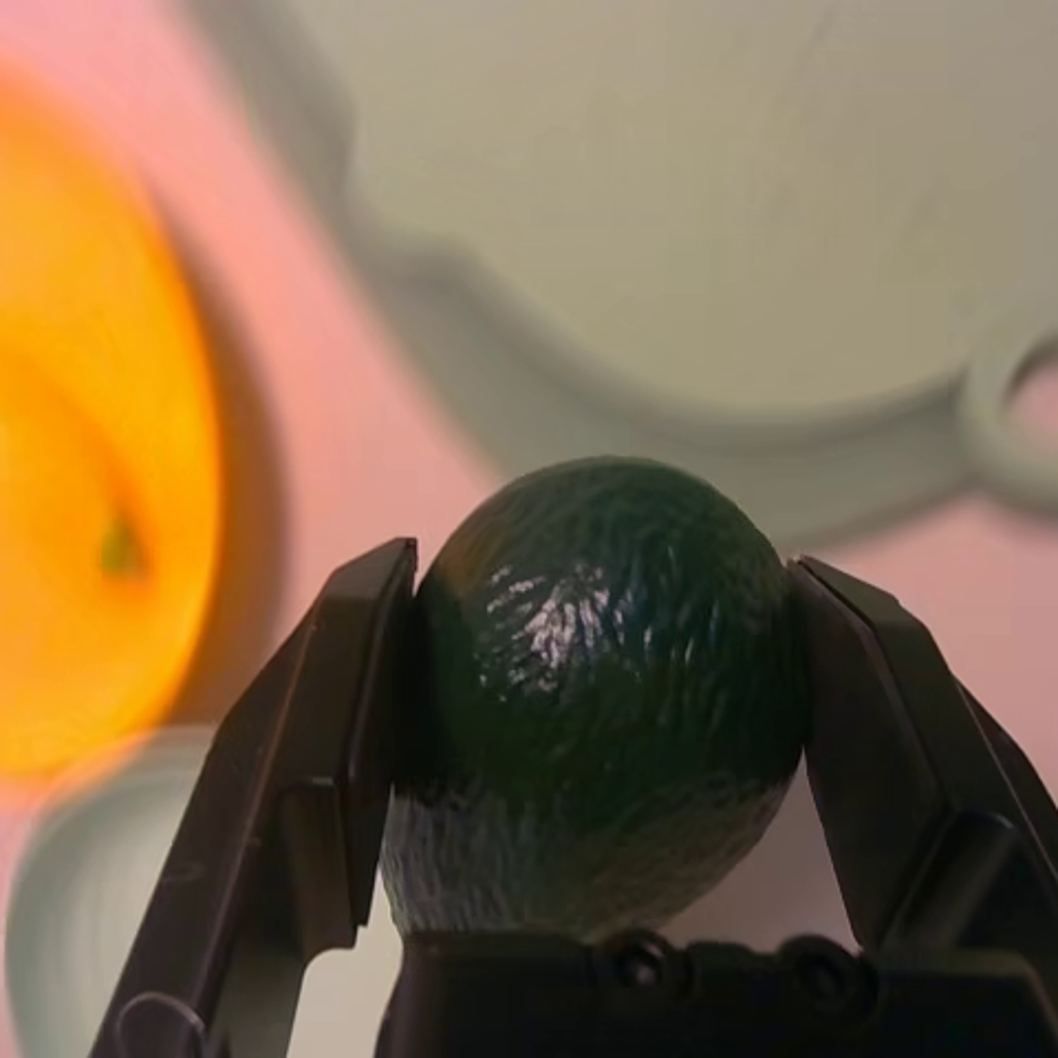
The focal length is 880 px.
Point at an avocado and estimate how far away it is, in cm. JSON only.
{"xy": [605, 728], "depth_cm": 10.0}
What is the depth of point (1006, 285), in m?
0.16
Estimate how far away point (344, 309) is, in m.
0.21
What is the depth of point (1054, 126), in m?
0.15
